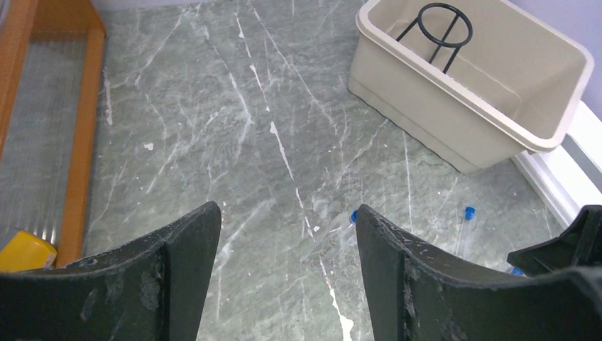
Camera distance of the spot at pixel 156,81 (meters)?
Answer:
0.471 meters.
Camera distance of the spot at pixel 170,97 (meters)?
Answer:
0.463 meters.
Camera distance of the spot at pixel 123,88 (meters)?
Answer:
0.457 meters.
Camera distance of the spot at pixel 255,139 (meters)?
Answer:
0.457 meters.
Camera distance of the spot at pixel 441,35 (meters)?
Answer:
0.517 meters.
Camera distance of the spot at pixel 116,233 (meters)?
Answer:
0.377 meters.
